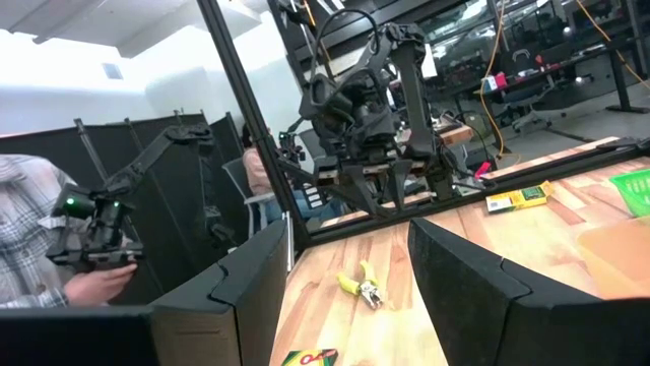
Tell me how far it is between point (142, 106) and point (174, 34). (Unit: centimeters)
88.0
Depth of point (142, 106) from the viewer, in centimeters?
371.6
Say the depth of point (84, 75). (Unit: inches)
127.6
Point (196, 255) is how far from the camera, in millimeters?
2925
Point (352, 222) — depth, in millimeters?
831
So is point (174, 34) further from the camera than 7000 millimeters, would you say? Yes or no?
No.
